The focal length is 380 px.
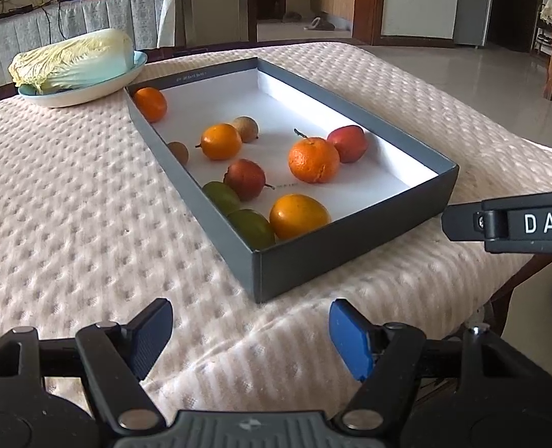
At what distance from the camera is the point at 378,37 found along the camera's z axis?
248.4cm

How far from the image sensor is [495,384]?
6.6cm

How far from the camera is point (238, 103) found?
0.42 m

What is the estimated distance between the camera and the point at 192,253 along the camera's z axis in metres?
0.24

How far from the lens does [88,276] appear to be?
0.22m

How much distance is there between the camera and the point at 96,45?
1.424ft

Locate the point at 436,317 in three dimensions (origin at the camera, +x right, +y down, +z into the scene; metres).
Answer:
(0.091, 0.053, 0.196)

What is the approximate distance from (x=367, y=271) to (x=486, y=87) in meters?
2.46

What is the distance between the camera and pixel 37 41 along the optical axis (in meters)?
1.35

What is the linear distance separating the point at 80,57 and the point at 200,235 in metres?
0.36

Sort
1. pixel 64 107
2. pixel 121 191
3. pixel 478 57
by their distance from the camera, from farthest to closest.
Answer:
pixel 478 57 > pixel 64 107 > pixel 121 191

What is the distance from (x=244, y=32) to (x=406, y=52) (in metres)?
1.25

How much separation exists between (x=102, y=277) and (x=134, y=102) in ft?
0.64

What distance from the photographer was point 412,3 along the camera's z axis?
2.38 meters

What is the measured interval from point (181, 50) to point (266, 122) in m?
1.89

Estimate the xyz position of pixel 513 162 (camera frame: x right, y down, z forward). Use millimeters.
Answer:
(245, -61, 332)

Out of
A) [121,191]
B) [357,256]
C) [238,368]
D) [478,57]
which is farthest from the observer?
[478,57]

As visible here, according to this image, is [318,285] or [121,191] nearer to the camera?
[318,285]

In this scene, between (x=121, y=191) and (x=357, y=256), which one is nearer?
(x=357, y=256)

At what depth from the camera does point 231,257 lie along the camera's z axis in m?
0.22

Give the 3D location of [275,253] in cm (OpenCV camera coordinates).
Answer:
(0.0, 1.5, 19.0)

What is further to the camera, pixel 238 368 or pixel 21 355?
pixel 238 368

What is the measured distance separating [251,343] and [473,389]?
124 millimetres
